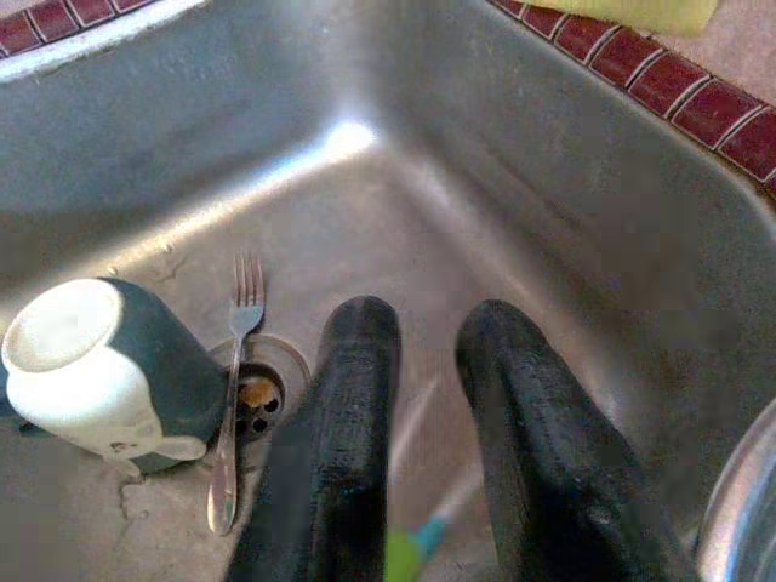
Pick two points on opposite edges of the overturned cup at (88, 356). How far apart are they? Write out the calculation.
True span ≈ 11.2 cm
Edge pixels: (14, 320), (220, 420)
Apparent span = √((220 - 14)² + (420 - 320)²) = 229 px
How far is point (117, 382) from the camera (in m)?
0.21
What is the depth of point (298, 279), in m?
0.33
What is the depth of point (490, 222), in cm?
31.1
